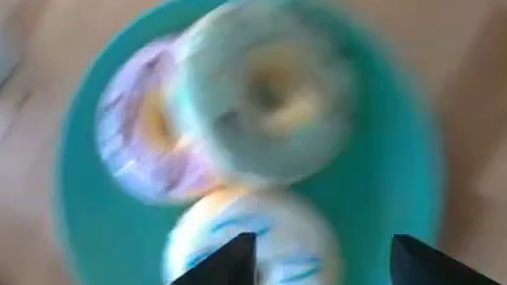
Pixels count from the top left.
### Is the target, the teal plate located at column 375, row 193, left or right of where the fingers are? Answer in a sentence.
Relative to my fingers, the teal plate located at column 375, row 193 is on my right.

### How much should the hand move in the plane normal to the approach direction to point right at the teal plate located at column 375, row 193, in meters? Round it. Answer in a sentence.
To center the teal plate located at column 375, row 193 on the tool axis, the gripper moves 0.03 m right and 0.02 m down.

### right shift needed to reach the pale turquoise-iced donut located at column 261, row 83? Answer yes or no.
no

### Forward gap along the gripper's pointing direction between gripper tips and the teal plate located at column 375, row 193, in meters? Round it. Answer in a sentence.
Measured along the approach axis, the fingertips are short of the teal plate located at column 375, row 193 by 0.10 m.

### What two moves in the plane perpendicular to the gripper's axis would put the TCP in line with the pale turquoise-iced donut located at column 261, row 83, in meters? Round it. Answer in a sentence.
In the gripper frame, pointing the fingers straight at the pale turquoise-iced donut located at column 261, row 83 calls for a shift of 0.02 m left and 0.03 m up.

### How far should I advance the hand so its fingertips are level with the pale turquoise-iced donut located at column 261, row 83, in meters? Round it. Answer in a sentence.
The axial distance from the jaws to the pale turquoise-iced donut located at column 261, row 83 is 0.09 m.

